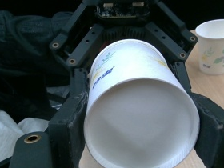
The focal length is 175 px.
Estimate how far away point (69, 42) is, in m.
0.16
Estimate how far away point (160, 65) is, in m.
0.09
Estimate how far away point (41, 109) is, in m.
0.39
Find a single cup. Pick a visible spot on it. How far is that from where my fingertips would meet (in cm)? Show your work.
Where the fingertips would meet: pixel (135, 105), depth ≈ 11.2 cm
Single cup: pixel (220, 44), depth ≈ 27.8 cm
Ahead = object depth - fingertip depth = 27.8 - 11.2 = 16.6 cm
Right of the fingertips ≈ 14.9 cm
Down from the fingertips ≈ -8.8 cm
Straight-line distance = sqrt(ahead^2 + right^2 + down^2) = sqrt(16.6^2 + 14.9^2 + (-8.8)^2) = 24.0 cm
